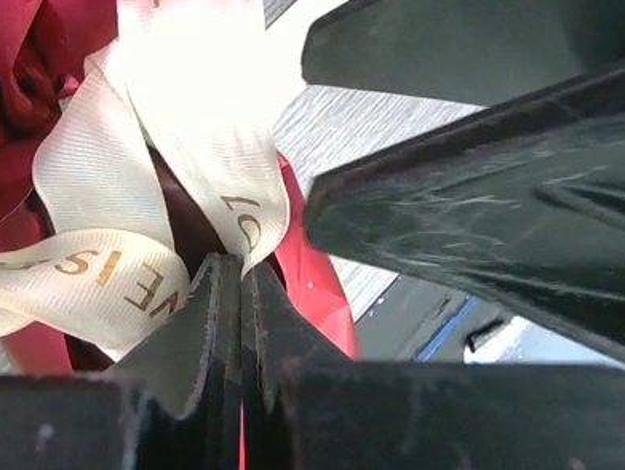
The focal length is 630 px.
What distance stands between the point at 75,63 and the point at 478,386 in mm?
116

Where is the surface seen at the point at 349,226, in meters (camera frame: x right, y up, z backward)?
(0.006, 0.002, -0.100)

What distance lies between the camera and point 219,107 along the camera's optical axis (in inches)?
4.29

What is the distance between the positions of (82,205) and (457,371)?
97mm

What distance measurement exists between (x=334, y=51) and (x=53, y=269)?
0.074 metres

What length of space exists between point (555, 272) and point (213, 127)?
0.063 metres

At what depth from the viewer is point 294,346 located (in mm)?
91

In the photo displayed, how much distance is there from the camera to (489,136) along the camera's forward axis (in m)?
0.089

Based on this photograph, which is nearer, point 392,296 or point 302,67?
point 302,67

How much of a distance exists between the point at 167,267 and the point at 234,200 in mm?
20

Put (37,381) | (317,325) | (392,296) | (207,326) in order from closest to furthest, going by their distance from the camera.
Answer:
(37,381), (207,326), (317,325), (392,296)

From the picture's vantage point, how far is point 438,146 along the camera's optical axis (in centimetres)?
9.3

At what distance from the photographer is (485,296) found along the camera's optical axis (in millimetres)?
111

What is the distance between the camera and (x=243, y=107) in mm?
110

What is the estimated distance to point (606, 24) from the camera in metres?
0.132

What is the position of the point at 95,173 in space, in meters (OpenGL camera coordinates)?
(-0.041, 0.011, -0.113)

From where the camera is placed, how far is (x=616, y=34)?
133mm

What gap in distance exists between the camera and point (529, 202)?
0.093 metres

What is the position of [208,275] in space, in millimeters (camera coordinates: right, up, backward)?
(-21, -8, -126)

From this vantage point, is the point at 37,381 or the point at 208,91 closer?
the point at 37,381

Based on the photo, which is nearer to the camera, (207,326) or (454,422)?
(454,422)

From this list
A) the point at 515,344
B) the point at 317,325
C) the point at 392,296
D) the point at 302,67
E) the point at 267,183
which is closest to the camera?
the point at 267,183
